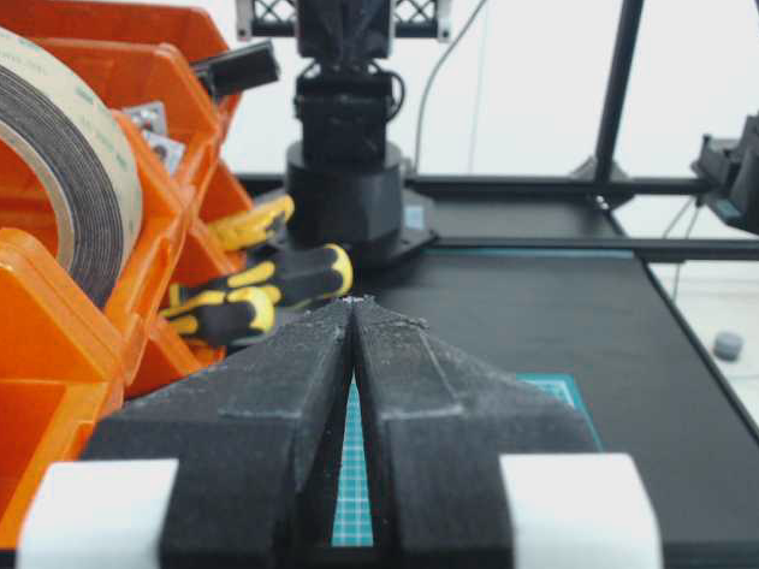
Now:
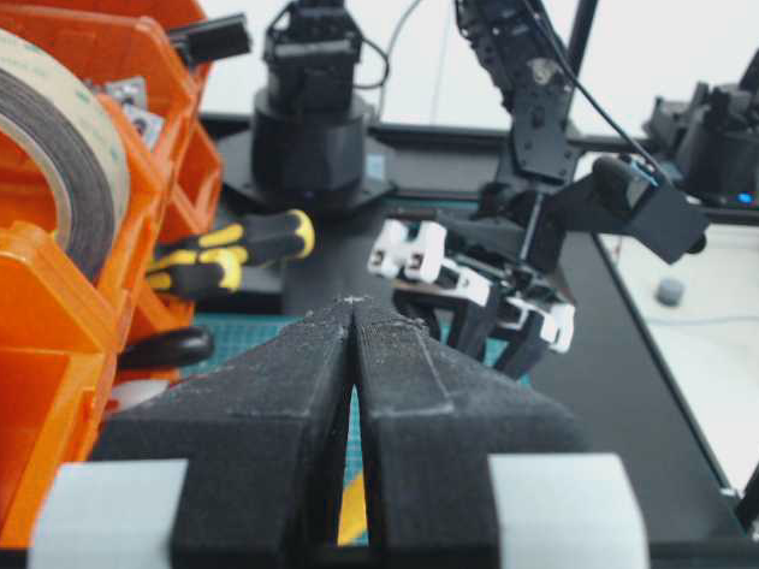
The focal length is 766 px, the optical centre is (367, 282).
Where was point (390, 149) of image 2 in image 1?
[429, 199]
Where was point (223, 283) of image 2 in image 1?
[253, 324]
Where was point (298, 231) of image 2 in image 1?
[335, 266]
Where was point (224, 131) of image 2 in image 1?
[258, 190]
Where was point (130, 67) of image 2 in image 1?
[149, 93]
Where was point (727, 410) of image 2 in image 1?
out of view
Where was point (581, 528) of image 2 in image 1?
on the gripper
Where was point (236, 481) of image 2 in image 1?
on the gripper
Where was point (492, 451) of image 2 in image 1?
on the gripper
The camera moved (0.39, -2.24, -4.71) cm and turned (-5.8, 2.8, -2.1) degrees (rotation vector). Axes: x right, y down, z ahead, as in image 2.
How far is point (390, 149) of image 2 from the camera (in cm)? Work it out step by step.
In image 1: (429, 199)
Lens distortion: small
With the camera's turn undone = (429, 199) rotated by (5.8, -2.8, 2.1) degrees = (397, 121)
Disparity in y = 121 - 149 = -28 px
Pixels from centre = 121 - 282 = -161 px
Depth = (focal length * move down - pixels from centre * move ahead) / disparity = (766 * (-2.24) - (-161) * (-4.71)) / (-28) = (-1715.84 - 758.31) / (-28) = -2474.15 / (-28) = 88.4 cm
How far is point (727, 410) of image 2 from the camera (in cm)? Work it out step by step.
In image 1: out of view, so can't triangulate
Estimated depth ≈ 163.6 cm
